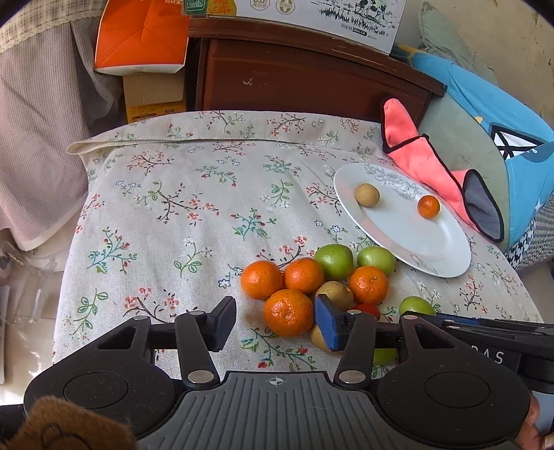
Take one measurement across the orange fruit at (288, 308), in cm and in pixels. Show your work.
Actual span: about 3.1 cm
Edges: (288, 289), (288, 336)
Span in pixels = 336 - 289 = 47 px
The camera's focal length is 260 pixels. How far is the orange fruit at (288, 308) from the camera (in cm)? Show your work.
Depth = focal length * actual span / span in pixels = 260 * 3.1 / 47 = 17.1 cm
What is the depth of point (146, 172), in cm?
26.3
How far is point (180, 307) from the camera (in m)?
0.17
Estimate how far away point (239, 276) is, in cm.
19.8
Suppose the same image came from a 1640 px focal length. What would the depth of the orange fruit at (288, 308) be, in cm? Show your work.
Depth = focal length * actual span / span in pixels = 1640 * 3.1 / 47 = 108.2 cm
